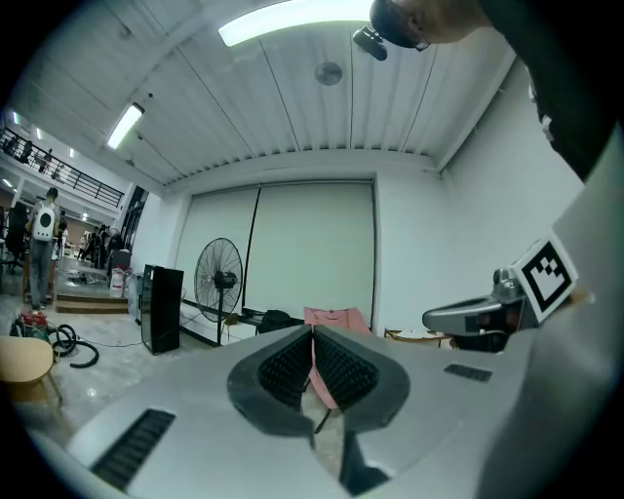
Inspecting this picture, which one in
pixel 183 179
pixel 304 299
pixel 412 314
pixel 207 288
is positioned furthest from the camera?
pixel 183 179

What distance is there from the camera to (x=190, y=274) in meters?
2.280

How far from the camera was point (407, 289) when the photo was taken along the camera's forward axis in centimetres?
146.6

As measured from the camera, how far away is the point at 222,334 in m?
1.709

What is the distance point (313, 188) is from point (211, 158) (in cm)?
194.3

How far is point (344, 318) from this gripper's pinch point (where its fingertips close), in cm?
161.2

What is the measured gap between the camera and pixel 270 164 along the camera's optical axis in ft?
6.787

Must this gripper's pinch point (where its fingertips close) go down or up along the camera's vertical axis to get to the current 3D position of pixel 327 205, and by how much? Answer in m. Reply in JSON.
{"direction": "up", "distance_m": 0.698}

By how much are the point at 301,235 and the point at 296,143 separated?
1347 millimetres

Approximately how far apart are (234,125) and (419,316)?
3335mm

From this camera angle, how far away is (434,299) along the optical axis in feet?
4.530

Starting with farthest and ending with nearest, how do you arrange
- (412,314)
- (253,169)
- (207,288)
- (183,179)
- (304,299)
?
(183,179) → (253,169) → (304,299) → (412,314) → (207,288)

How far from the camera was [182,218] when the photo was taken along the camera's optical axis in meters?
2.530

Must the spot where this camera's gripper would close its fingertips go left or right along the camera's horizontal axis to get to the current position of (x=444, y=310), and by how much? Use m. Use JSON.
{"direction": "right", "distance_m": 0.164}

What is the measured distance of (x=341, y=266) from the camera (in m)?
1.846

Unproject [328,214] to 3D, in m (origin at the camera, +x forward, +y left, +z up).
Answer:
(2.020, -0.232, 0.493)

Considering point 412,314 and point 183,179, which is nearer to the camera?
point 412,314

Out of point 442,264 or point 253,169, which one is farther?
point 253,169

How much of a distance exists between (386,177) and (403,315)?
1760 millimetres

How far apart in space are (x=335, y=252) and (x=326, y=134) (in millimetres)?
1606

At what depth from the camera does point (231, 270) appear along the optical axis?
1.323m

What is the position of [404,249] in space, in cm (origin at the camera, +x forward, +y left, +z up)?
(156.0, -108.4, 1.2)

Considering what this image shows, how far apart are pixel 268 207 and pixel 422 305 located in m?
2.497

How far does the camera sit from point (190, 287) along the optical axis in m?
2.225

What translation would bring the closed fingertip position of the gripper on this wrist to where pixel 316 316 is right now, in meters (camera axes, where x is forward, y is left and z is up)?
(1.311, -0.041, -0.622)

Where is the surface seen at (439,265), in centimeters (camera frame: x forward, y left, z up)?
(144.4, -153.8, -18.8)
